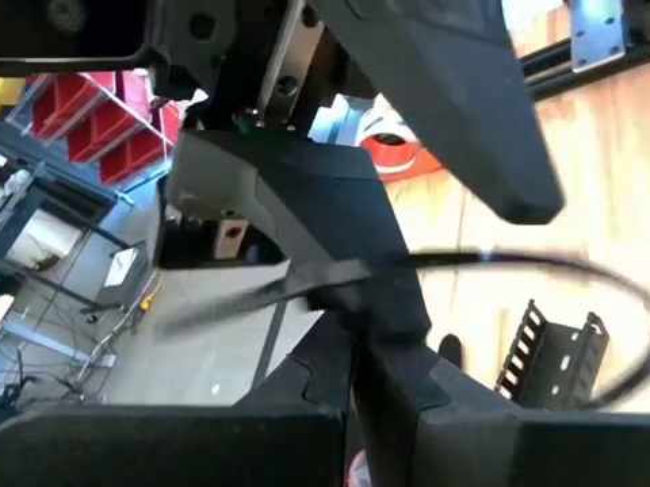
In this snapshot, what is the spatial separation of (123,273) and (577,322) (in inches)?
129.27

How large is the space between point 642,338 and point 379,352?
36.1 centimetres

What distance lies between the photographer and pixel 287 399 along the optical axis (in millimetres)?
60

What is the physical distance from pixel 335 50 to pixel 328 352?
9.5 centimetres

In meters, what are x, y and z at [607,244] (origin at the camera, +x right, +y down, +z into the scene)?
(0.256, 0.001, 0.403)

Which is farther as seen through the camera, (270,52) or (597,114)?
(597,114)

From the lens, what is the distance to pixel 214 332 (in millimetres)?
2257

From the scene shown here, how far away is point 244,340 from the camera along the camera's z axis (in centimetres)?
207.1

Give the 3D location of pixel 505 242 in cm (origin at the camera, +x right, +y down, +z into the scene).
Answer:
(19.1, -0.1, 47.0)

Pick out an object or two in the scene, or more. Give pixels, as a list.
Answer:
- ziptie (558, 257)
- strip (419, 265)

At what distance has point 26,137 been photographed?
3500 mm

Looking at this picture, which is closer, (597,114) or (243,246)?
(243,246)

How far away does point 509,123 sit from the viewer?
0.08 metres

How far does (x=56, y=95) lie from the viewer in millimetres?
3337

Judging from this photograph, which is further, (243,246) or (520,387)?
(520,387)

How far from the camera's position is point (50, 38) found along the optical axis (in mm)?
115

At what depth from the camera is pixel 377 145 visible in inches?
24.87

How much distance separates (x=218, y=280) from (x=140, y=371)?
0.71 meters
